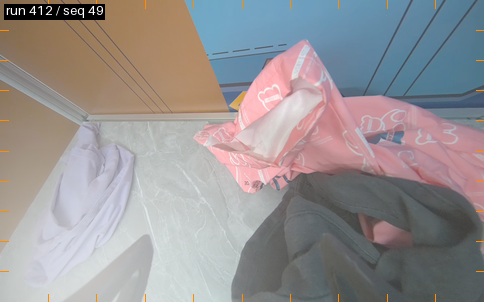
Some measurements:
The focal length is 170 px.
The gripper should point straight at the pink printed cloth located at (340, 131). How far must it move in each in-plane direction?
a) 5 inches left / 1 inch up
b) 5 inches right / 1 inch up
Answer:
b) 5 inches right / 1 inch up
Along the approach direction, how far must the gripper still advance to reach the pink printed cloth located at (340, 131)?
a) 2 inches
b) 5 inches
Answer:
b) 5 inches
